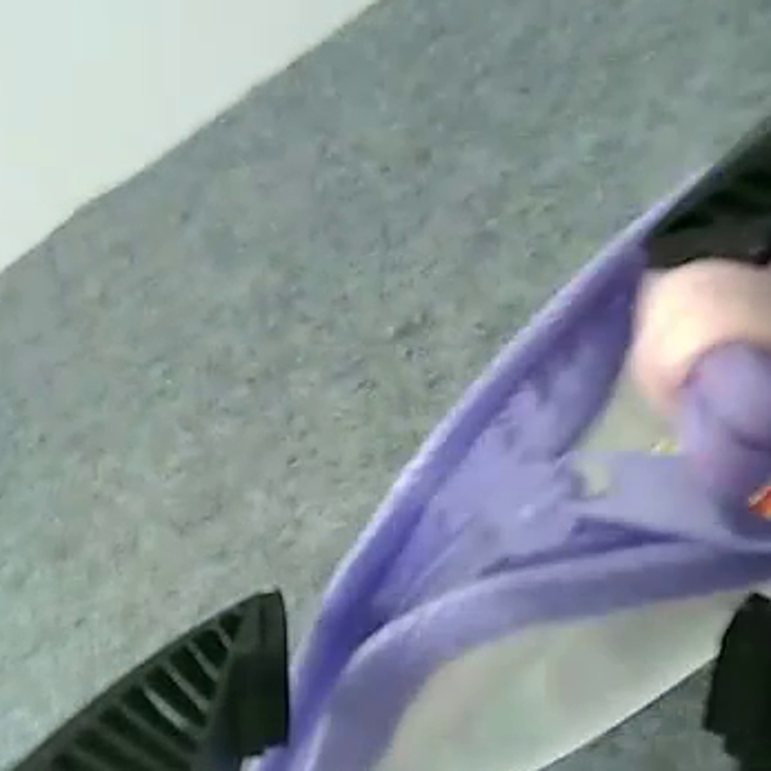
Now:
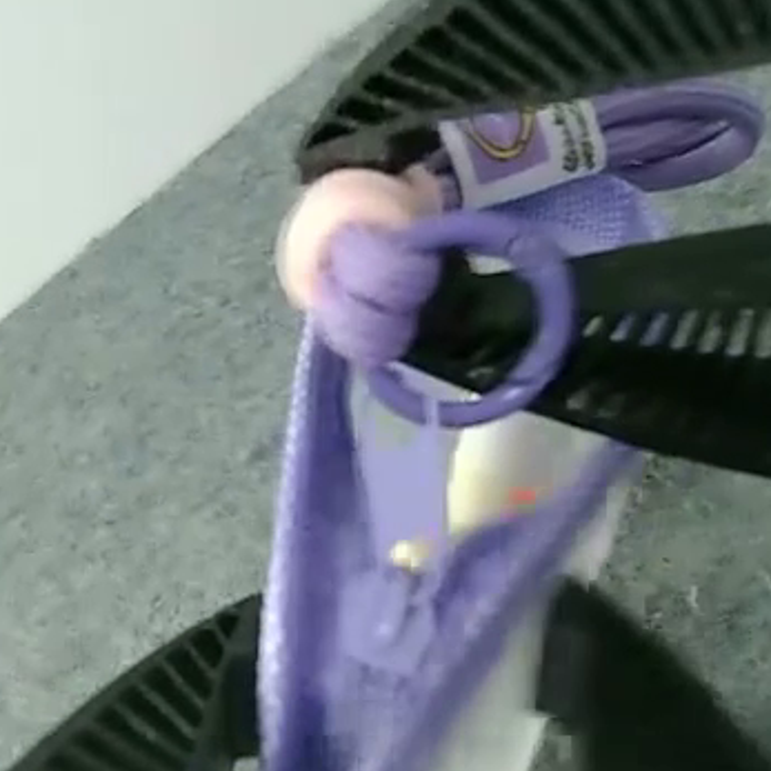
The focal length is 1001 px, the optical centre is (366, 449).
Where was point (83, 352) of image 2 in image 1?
[233, 206]
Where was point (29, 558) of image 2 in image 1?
[169, 406]
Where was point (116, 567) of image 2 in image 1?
[254, 426]
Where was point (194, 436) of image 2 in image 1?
[339, 305]
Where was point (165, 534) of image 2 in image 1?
[303, 399]
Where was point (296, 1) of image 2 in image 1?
out of view
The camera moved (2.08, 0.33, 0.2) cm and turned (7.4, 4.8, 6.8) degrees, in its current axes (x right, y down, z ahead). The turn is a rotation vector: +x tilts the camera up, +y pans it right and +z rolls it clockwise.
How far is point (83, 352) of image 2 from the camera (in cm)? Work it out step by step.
Match in image 1: (233, 206)
Lens distortion: small
Corrected for the turn = (233, 206) rotated by (-7.4, -4.8, -6.8) degrees = (130, 359)
Shift in x = 130 - 83 = 47 px
Pixels from centre = 130 - 366 = -236 px
Depth = (focal length * move right - pixels from centre * move ahead) / shift = (1001 * 2.08 - (-236) * 0.2) / 47 = (2082.08 - (-47.2)) / 47 = 2129.28 / 47 = 45.3 cm
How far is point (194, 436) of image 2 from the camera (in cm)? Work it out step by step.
Match in image 1: (339, 305)
Lens distortion: small
Corrected for the turn = (339, 305) rotated by (-7.4, -4.8, -6.8) degrees = (246, 444)
Shift in x = 246 - 194 = 52 px
Pixels from centre = 246 - 366 = -120 px
Depth = (focal length * move right - pixels from centre * move ahead) / shift = (1001 * 2.08 - (-120) * 0.2) / 52 = (2082.08 - (-24)) / 52 = 2106.08 / 52 = 40.5 cm
